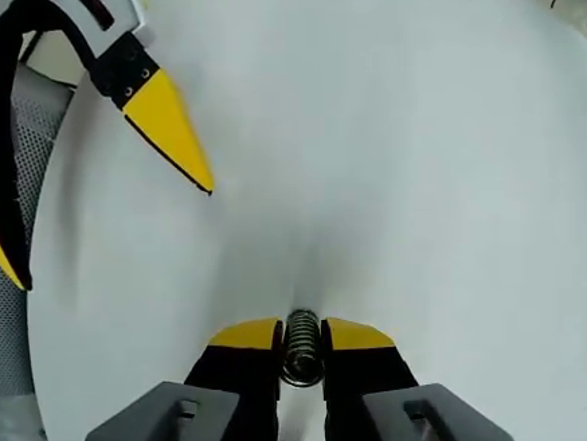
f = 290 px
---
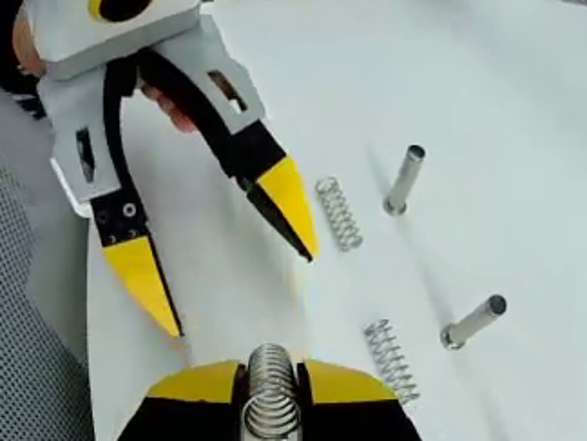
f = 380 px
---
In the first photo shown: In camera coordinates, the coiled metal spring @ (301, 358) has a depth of 93 mm.
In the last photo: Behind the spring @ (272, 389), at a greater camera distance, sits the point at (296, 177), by 61 mm.
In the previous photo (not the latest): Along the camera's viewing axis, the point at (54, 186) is 150 mm out.
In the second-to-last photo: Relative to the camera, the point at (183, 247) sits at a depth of 145 mm.
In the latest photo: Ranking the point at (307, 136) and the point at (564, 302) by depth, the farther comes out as the point at (307, 136).
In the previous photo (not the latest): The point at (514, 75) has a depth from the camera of 156 mm.
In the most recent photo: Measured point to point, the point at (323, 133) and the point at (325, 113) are 26 mm apart.
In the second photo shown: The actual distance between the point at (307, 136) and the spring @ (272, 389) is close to 227 mm.
